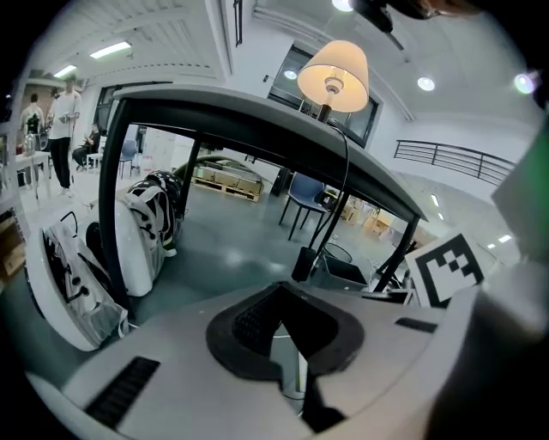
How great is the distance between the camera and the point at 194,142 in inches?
22.68

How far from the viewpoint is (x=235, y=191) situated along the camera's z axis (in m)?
2.090

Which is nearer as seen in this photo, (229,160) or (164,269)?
(164,269)

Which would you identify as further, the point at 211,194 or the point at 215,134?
the point at 211,194

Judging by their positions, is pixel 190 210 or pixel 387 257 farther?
pixel 387 257

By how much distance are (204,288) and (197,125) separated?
69.5cm

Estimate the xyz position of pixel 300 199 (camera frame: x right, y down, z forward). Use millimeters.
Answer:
(256, -212, 1398)

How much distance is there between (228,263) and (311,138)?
82.6cm

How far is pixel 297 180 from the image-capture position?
147.1 centimetres

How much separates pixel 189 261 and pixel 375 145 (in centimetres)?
531.2

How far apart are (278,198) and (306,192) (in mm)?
1553

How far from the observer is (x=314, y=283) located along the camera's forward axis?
0.711 metres

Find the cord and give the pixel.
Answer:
[304,263]

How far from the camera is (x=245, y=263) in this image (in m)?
0.853

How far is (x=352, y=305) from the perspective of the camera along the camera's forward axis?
2.39 inches

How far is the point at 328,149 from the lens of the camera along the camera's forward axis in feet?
0.663

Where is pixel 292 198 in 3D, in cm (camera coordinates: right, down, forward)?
(17.3, -23.3, 141.8)

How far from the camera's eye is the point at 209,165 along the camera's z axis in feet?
6.496
